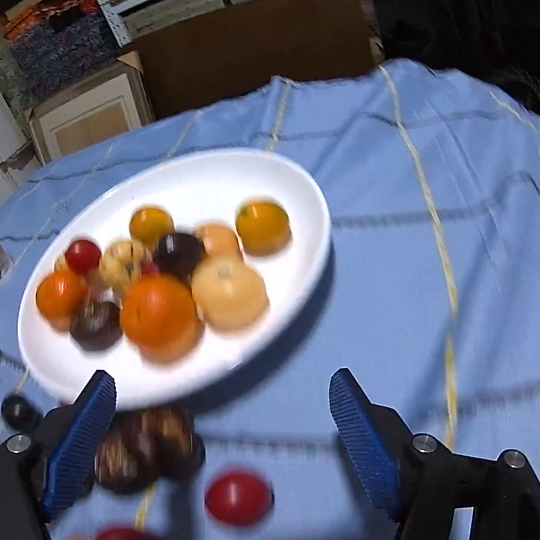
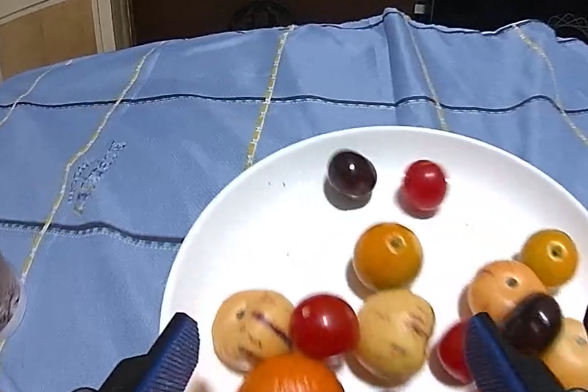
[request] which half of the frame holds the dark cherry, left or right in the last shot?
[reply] right
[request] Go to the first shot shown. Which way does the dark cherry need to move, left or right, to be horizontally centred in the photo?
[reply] right
